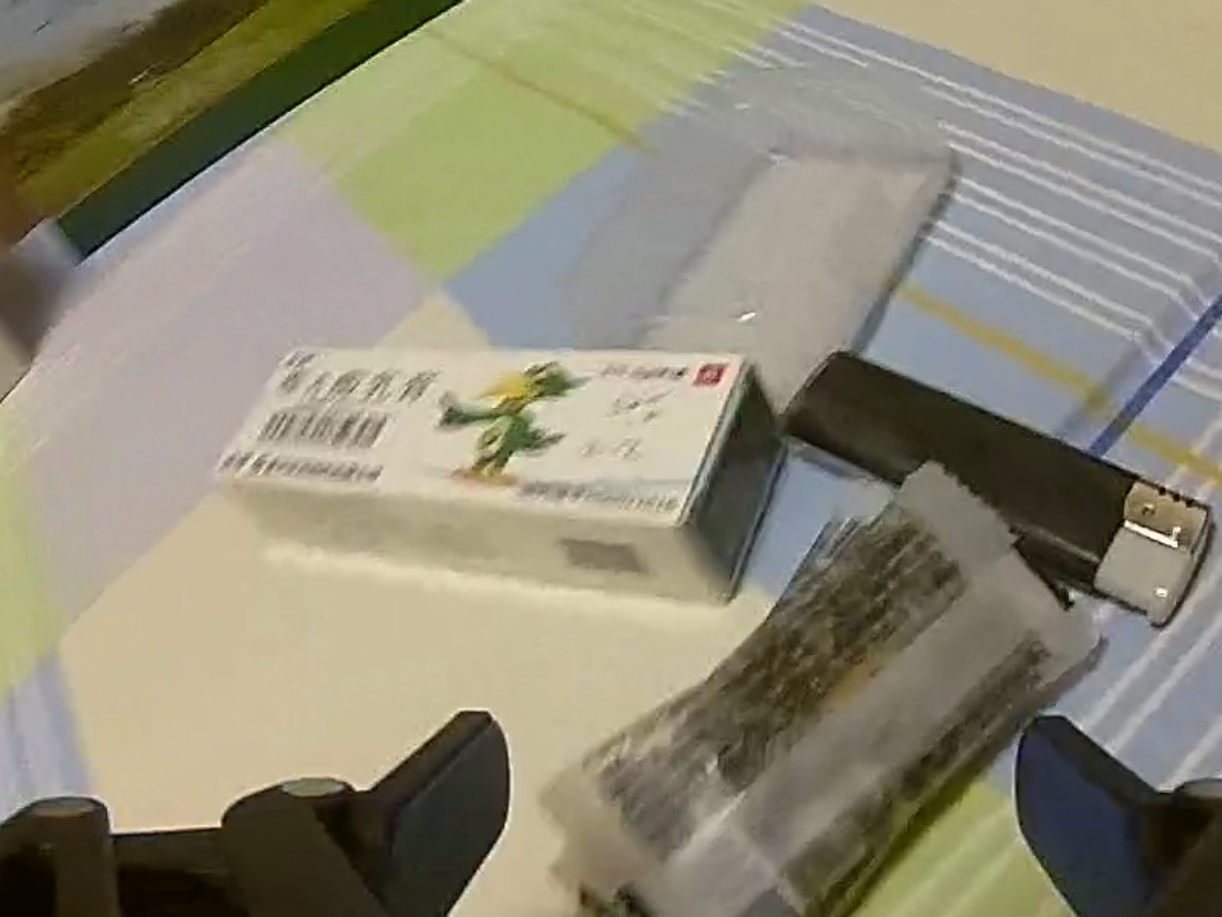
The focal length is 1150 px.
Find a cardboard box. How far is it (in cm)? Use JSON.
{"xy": [557, 468], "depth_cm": 20.8}
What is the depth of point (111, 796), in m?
0.225
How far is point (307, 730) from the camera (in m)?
0.222
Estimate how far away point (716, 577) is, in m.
0.205
